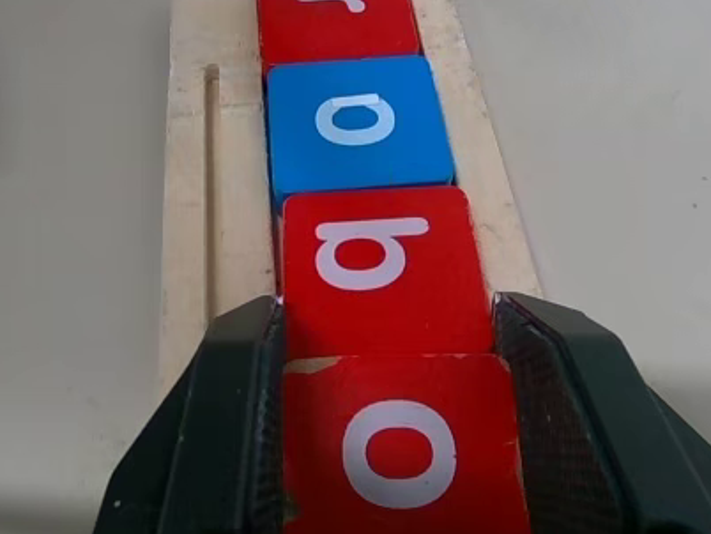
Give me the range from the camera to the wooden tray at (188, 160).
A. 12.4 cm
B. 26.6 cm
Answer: A
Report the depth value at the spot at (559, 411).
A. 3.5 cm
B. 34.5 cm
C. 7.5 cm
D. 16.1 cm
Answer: C
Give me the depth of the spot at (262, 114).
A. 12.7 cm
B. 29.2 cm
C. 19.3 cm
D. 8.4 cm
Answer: A
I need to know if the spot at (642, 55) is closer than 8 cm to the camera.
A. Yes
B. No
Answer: B
